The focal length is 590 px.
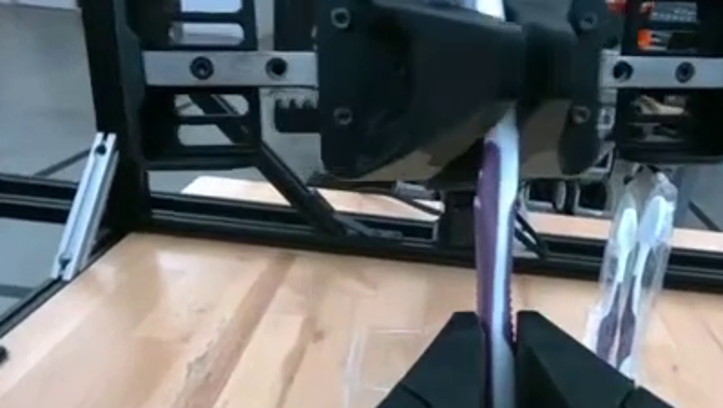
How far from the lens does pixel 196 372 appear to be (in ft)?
1.470

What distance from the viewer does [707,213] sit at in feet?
9.343

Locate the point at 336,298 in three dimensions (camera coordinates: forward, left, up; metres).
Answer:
(0.551, 0.022, -0.089)

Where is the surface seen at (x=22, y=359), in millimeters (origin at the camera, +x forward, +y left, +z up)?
(457, 247, -116)

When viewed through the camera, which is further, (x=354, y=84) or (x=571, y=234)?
(x=571, y=234)

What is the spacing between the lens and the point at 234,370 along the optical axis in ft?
1.480

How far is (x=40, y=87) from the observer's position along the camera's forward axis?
3939 mm

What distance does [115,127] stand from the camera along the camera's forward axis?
2.025ft

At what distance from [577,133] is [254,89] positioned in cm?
9.1

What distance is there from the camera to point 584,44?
14.7 centimetres

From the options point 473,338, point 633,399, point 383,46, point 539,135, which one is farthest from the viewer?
point 383,46

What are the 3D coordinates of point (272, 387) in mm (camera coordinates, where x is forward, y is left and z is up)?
(434, 64, -135)

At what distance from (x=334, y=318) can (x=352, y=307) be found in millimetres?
26

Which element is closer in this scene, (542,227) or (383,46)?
(383,46)

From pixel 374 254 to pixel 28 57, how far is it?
4.693m

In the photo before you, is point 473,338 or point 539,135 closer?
point 473,338

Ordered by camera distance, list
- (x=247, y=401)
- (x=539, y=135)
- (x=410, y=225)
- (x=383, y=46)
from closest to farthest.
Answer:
(x=539, y=135), (x=383, y=46), (x=247, y=401), (x=410, y=225)

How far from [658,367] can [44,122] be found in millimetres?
3550

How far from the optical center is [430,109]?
0.386 feet

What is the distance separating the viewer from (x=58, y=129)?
130.69 inches

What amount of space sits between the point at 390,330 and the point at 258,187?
0.340 metres

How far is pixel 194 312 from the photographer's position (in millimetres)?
522

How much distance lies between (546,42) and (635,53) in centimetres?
8.7
